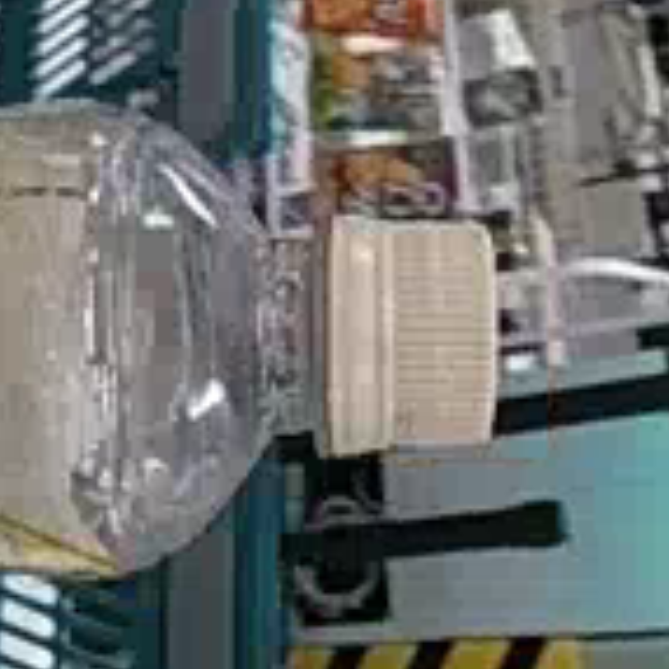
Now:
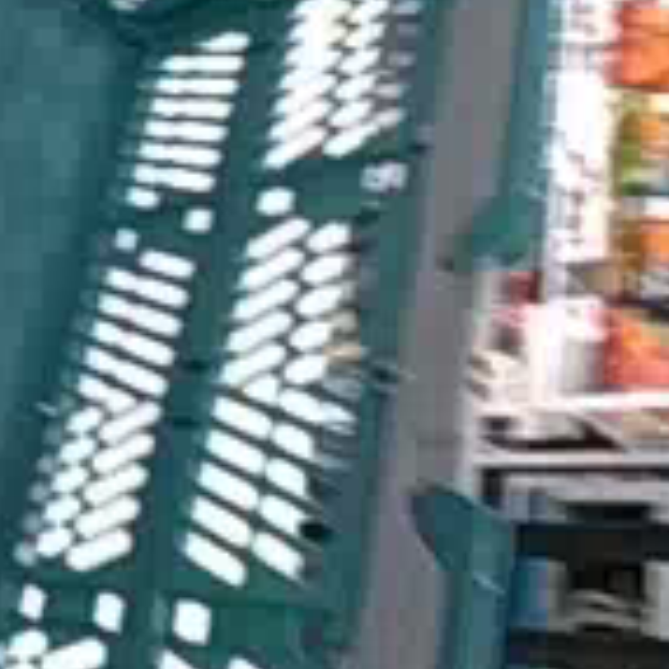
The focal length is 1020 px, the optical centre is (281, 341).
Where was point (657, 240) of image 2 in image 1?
[359, 167]
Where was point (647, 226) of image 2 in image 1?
[350, 156]
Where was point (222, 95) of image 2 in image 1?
out of view
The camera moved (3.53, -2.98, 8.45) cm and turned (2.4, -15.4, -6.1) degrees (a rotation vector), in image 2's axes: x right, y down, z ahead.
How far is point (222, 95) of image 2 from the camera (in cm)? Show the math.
Same point in image 1: out of view, so can't triangulate
Estimated depth ≈ 47.8 cm
